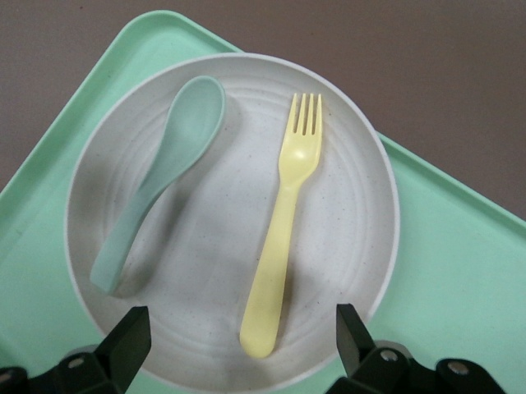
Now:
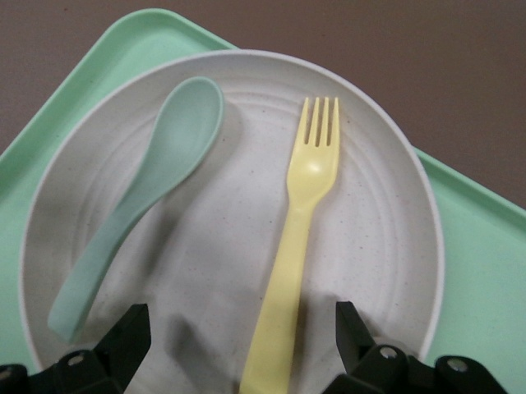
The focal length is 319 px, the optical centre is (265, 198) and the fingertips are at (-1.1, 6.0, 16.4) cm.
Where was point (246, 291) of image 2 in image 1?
[246, 253]
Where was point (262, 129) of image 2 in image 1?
[258, 119]
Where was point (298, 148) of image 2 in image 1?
[288, 136]
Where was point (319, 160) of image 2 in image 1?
[305, 147]
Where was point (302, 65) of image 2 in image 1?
[291, 67]
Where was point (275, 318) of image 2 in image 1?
[268, 274]
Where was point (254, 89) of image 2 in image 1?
[251, 85]
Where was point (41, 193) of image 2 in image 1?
[77, 175]
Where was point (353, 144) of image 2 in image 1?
[334, 133]
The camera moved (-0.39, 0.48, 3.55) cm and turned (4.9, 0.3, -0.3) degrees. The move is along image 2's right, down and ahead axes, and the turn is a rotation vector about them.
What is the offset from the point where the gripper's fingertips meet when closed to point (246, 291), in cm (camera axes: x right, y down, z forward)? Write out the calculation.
Match in image 1: (246, 253)
Lens distortion: small, but there's too little parallax to triangulate reliably
Estimated depth: about 16.1 cm
Right of the camera = (x - centre x) * depth / focal length = (246 - 265) * 16.1 / 319 = -1.0 cm
Down from the camera = (y - centre y) * depth / focal length = (291 - 198) * 16.1 / 319 = 4.7 cm
From the fingertips = (right, down, depth) - fingertips = (-1.0, 4.7, 16.1) - (-1.1, 6.0, 16.4) = (0.1, -1.3, -0.3) cm
Would closing now pinch that exact spot? maybe
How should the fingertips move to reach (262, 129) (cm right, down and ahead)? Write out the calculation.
Match in image 1: (258, 119)
Lens distortion: small
Corrected for the turn = (258, 119) rotated by (-4.9, -0.3, 0.3) degrees = (257, 147)
Parallax in y = 147 - 129 = 18 px
Pixels from centre = 147 - 198 = -51 px
Depth = (focal length * move down - pixels from centre * move ahead) / parallax = (319 * 0.48 - (-51) * 3.55) / 18 = (153.12 - (-181.05)) / 18 = 334.17 / 18 = 18.6 cm
Right of the camera = (x - centre x) * depth / focal length = (262 - 265) * 18.6 / 319 = -0.2 cm
Down from the camera = (y - centre y) * depth / focal length = (129 - 198) * 18.6 / 319 = -4.0 cm
From the fingertips = (right, down, depth) - fingertips = (-0.2, -4.0, 18.6) - (-1.1, 6.0, 16.4) = (0.9, -10.0, 2.2) cm
Would closing now pinch that exact spot? no
